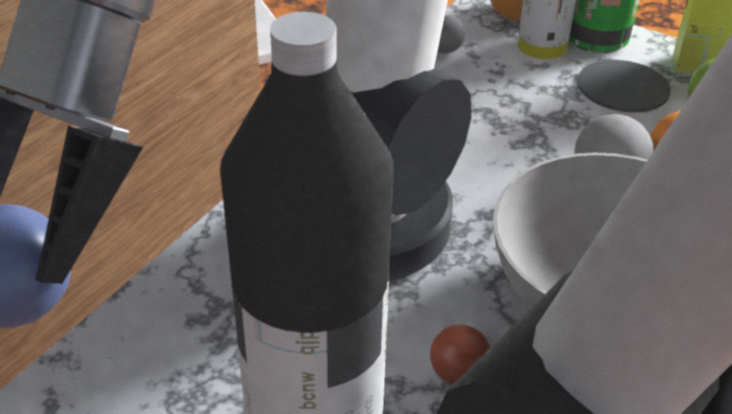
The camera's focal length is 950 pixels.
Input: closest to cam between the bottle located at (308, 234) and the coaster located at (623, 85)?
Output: The bottle
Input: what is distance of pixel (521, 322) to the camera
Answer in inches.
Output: 20.9 inches
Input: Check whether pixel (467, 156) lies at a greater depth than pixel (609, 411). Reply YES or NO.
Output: YES
